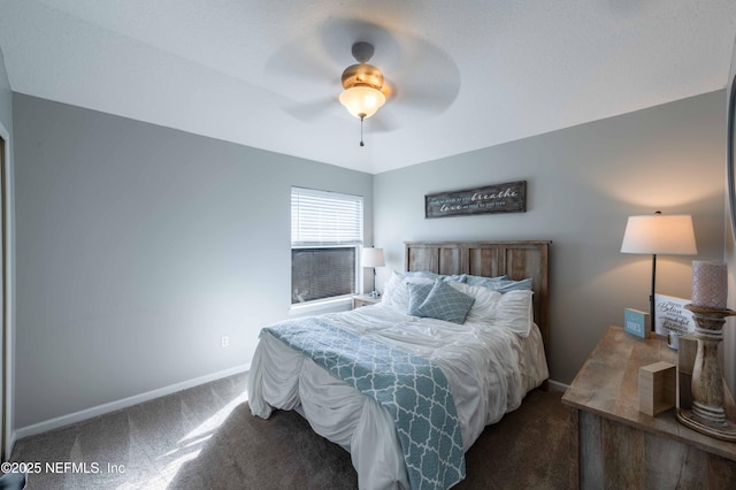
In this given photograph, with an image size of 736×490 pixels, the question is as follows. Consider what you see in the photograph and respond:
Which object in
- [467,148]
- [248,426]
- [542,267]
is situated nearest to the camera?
[248,426]

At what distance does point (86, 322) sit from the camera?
230 cm

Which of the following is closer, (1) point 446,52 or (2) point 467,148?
(1) point 446,52

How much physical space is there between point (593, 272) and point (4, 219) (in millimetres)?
4435

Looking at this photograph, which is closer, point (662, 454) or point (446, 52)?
point (662, 454)

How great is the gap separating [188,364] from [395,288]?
2.26 metres

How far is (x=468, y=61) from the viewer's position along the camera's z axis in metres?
2.12

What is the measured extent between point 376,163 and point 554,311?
2886mm

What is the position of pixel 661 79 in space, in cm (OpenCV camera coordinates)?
(211, -119, 204)

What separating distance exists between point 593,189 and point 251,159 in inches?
135

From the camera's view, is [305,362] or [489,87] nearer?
[305,362]

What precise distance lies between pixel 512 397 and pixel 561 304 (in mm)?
1110

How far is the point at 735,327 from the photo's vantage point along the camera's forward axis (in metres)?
1.58

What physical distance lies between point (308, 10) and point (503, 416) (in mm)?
3128

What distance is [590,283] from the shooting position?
2.54 meters

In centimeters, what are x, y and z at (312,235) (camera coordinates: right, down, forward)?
(-75, -13, 381)

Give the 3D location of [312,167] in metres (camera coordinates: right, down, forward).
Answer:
(-0.74, -1.02, 3.73)

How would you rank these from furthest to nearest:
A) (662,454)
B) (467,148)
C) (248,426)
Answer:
(467,148)
(248,426)
(662,454)

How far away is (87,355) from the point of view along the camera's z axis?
2.30 m

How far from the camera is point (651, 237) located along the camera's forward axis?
1942 mm

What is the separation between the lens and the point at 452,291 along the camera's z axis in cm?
278

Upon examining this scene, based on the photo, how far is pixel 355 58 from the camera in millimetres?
1948

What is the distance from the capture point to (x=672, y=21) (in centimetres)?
170
